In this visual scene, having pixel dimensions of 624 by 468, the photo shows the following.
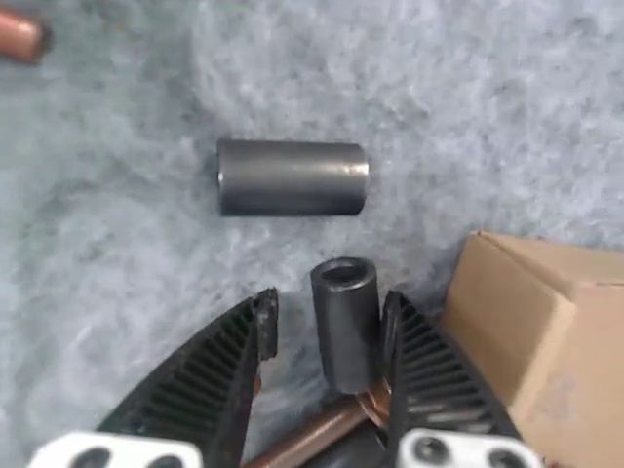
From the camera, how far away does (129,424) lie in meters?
0.08

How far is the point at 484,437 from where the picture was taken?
78 mm

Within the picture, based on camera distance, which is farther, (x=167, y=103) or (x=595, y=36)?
(x=595, y=36)

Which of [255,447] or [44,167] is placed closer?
[44,167]

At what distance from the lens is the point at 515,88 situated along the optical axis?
0.14 meters

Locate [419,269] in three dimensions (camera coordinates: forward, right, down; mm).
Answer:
(151, 34, 12)

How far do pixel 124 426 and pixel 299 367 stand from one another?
3.01 inches

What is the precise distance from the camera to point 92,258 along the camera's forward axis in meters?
0.12

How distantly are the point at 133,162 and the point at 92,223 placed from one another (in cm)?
2.0

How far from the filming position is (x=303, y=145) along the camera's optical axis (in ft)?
0.40

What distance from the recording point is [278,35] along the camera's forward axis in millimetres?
119

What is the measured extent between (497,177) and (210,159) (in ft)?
0.31

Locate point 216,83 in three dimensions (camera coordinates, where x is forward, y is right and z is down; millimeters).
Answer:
(118, -28, -41)

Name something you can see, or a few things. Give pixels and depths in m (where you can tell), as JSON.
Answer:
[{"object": "grey worktop", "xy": [585, 117]}, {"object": "cardboard box", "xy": [531, 322], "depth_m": 0.116}]

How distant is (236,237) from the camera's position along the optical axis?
0.428 feet

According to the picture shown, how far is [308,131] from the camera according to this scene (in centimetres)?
12.9

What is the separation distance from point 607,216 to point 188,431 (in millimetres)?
164

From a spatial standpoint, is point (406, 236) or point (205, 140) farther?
point (406, 236)
